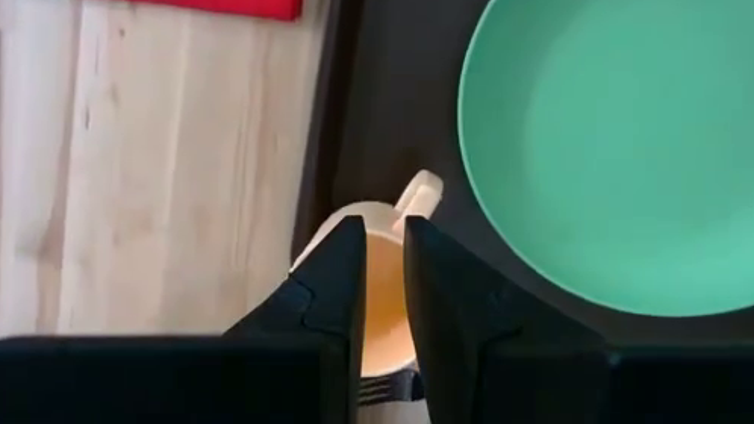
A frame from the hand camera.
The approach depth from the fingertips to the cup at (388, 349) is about 13.0 centimeters.
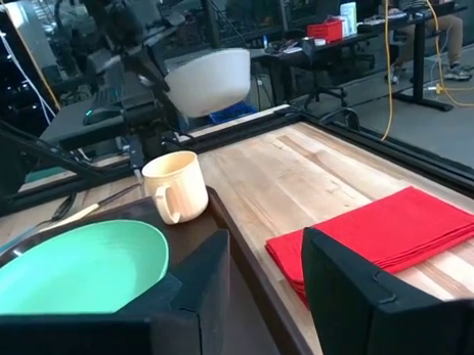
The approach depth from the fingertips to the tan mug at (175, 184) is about 35.0 centimeters.
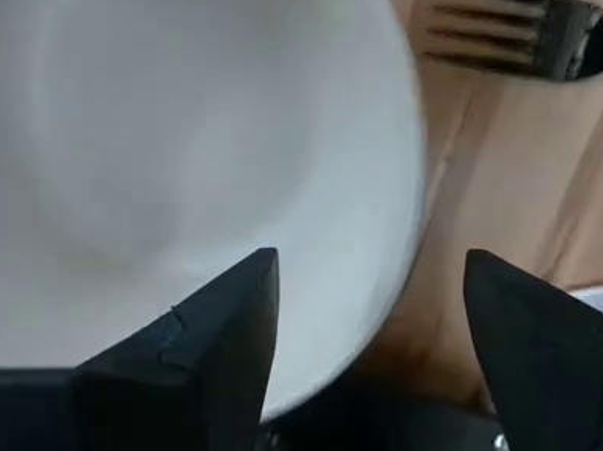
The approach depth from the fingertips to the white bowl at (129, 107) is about 8.4 centimeters.
